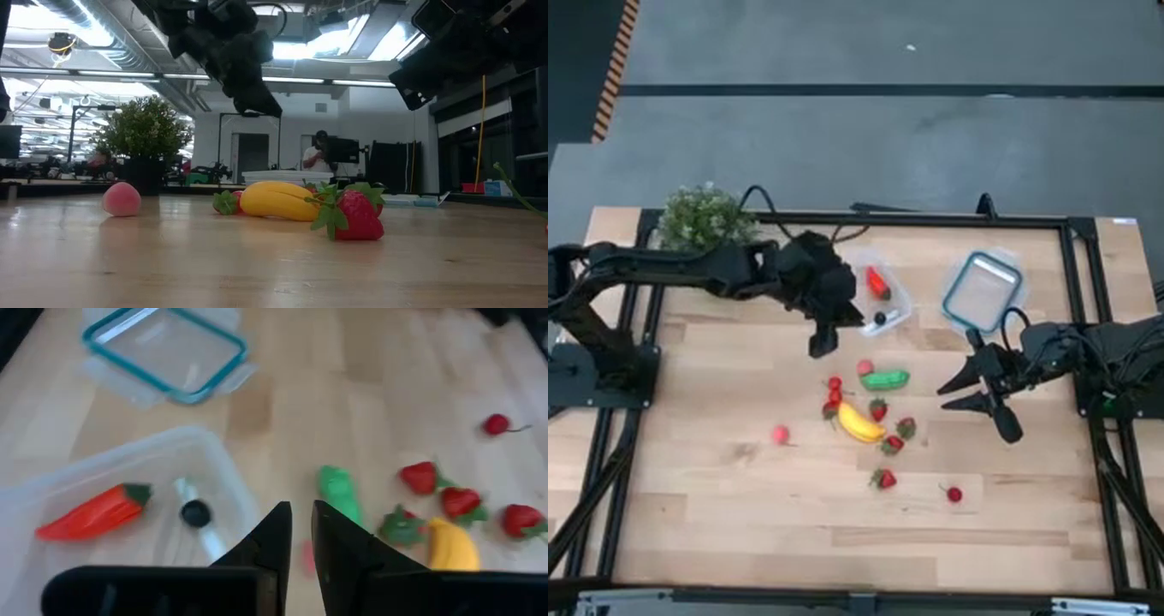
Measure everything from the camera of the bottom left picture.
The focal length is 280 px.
Input: Hey, how wide's the red pepper at (x=90, y=512)?
Output: ~2.8 centimetres
Input: Depth of the red pepper at (x=90, y=512) from the viewer?
Output: ~20.9 centimetres
